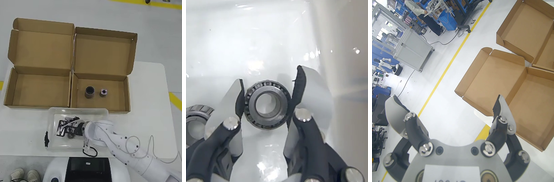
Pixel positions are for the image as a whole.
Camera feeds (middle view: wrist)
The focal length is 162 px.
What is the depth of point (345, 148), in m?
0.133
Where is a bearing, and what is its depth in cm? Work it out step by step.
Position in the image: (269, 110)
Endpoints: (262, 129), (271, 80)
Span in the image = √((271 - 262)² + (129 - 80)²) = 50 px
Actual span ≈ 3.8 cm
Depth = focal length × actual span / span in the image = 162 × 3.8 / 50 = 12.3 cm
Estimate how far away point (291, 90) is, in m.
0.140
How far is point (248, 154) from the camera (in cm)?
13.7
